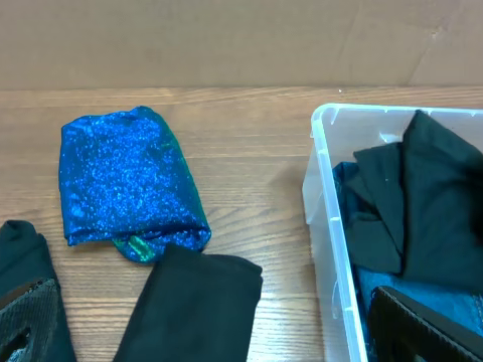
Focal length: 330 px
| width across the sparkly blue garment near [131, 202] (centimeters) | 16.6 |
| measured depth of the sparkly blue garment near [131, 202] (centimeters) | 39.8 |
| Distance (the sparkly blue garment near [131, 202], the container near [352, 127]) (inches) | 11.1 |
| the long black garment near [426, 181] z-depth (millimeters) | 339 |
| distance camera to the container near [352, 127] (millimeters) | 393 |
